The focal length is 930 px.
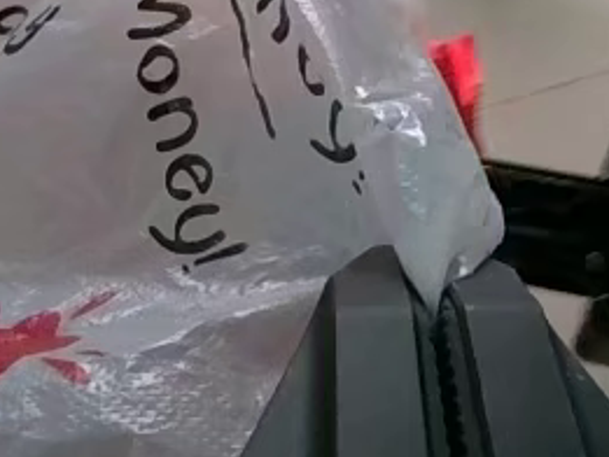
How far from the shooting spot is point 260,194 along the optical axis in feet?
0.396

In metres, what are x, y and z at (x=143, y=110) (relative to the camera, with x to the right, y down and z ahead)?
(-0.023, -0.017, 0.132)

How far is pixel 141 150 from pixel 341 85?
3.1cm

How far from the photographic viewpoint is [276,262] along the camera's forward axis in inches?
4.56

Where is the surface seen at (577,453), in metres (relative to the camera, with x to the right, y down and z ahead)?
(0.020, 0.017, 0.067)

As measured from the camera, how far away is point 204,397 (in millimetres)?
106

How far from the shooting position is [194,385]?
0.107 meters

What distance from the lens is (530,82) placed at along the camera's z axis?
43.3cm

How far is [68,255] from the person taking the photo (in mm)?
128

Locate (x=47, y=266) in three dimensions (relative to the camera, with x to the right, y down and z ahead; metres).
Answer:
(-0.035, 0.005, 0.127)

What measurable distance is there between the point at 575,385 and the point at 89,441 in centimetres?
5.5

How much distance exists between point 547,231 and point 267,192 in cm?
9.7

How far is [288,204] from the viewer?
0.386 feet

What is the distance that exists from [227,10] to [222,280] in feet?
0.131

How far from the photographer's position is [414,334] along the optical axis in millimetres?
79

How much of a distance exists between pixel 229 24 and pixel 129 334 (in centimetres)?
4.6

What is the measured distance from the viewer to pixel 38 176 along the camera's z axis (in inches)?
5.24

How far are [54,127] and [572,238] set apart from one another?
0.115m
